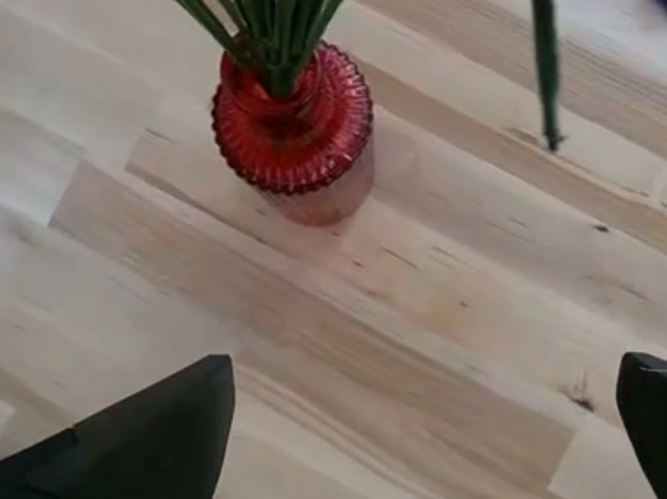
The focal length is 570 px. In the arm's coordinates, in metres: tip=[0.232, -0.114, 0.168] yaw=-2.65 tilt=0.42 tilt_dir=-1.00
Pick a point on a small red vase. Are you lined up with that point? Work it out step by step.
Small red vase: pixel (293, 140)
Going straight down, the gripper lands at: (413, 338)
Error right in the image: about -0.044 m
Error up in the image: about 0.071 m
Image right, in the arm's axes = (cos(yaw), sin(yaw)) = (cos(-2.65), sin(-2.65)) = (-0.882, -0.472)
Image up, in the arm's axes = (-sin(yaw), cos(yaw)) = (0.472, -0.882)
Move = error right * image right + error up * image up = -0.044 * (-0.882, -0.472) + 0.071 * (0.472, -0.882) = (0.072, -0.042) m
New position = tip + move = (0.232, -0.114) + (0.072, -0.042) = (0.304, -0.156) m
Distance to move = sqrt(0.072^2 + (-0.042)^2) = 0.083 m
Lined up (within 0.02 m)? 0.083 >= 0.02, so no
